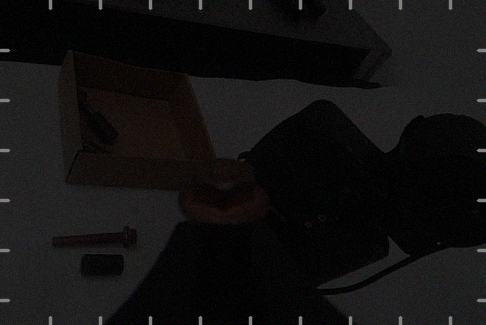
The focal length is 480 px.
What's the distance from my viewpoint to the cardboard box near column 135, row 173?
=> about 478 millimeters
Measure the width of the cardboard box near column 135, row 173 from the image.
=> about 158 millimeters
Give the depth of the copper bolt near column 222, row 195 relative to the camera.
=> about 100 millimeters
